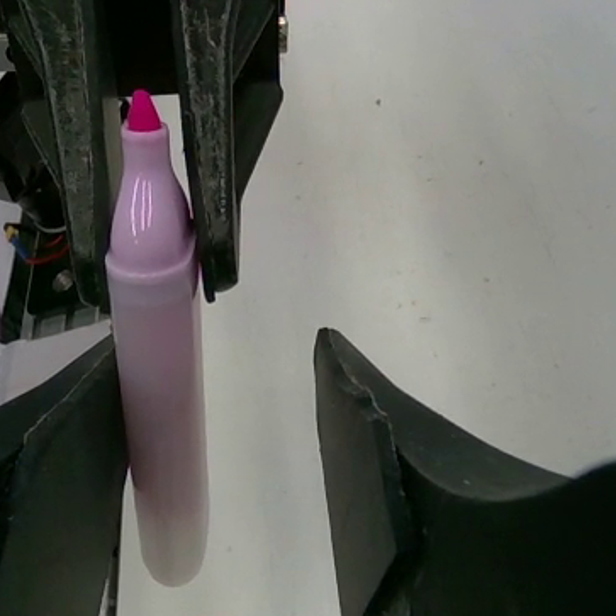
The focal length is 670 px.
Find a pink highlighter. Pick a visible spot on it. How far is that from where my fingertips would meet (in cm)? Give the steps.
Where the fingertips would meet: at (228, 342), depth: about 14.9 cm
Pink highlighter: at (151, 270), depth: about 10.5 cm
Forward = object depth - fingertip depth = 10.5 - 14.9 = -4.4 cm
Right of the fingertips: about -1.0 cm
Down from the fingertips: about -1.6 cm
Total distance = sqrt(forward^2 + right^2 + down^2) = sqrt((-4.4)^2 + (-1.0)^2 + (-1.6)^2) = 4.8 cm
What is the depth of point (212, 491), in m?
0.394
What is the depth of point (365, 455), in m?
0.083
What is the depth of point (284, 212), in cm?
49.5
